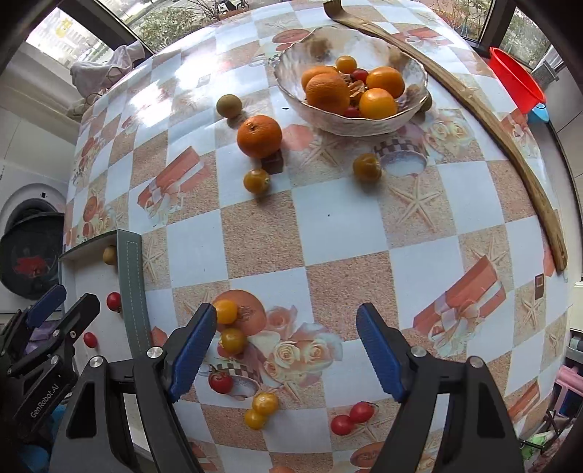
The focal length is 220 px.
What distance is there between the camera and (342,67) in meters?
0.159

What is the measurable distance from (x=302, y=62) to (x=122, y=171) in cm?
26.1

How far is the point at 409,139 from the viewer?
0.524ft

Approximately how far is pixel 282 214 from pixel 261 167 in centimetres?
4.8

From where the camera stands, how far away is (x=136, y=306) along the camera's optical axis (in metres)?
0.188

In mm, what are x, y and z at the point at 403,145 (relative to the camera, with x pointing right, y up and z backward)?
(102, 90, -161)

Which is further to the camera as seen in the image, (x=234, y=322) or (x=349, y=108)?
(x=234, y=322)

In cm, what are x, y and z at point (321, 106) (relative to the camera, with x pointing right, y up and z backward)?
(2.5, 9.8, -13.0)

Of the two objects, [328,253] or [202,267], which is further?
[202,267]

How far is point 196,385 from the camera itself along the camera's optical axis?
0.605 ft

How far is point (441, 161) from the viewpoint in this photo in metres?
0.152

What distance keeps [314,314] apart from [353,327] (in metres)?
0.032

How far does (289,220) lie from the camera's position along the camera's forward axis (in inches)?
6.98

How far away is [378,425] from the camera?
14.2 centimetres

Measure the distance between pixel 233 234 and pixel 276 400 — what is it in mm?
148

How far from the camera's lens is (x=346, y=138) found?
17.2cm
